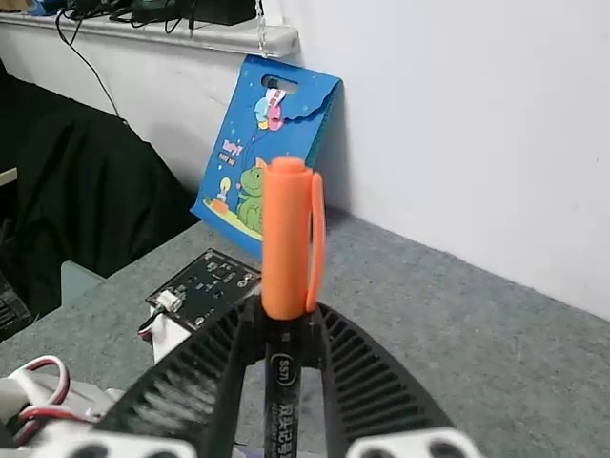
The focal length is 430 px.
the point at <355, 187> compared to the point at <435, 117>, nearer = point at <435, 117>
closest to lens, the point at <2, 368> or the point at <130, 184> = point at <2, 368>
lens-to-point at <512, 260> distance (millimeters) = 523
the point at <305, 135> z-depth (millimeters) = 591
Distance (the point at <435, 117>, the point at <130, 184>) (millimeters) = 620
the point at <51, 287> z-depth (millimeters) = 1087
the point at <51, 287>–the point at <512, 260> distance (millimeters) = 1069
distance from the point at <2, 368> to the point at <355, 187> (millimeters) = 524
